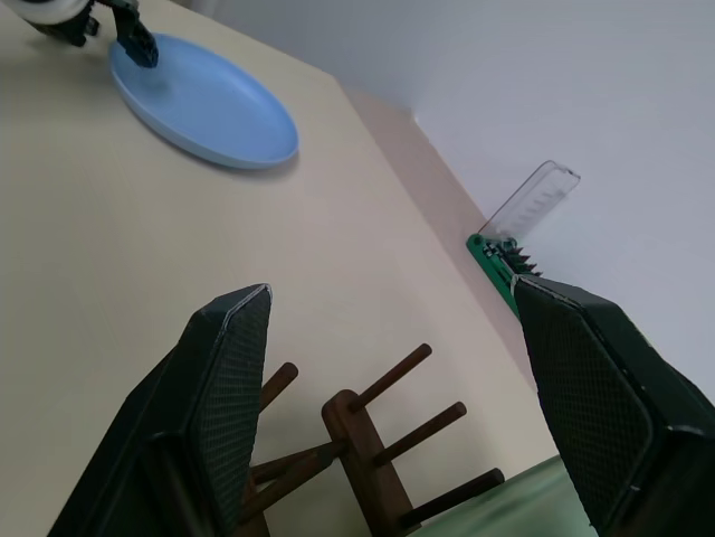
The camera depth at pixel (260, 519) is 0.20 m.
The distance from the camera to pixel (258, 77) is 0.60 m.
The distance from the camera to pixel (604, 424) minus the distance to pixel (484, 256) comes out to -0.55 m.
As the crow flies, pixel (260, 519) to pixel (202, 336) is 0.17 m.
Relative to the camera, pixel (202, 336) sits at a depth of 0.07 m.
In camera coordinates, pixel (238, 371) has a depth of 0.08 m.
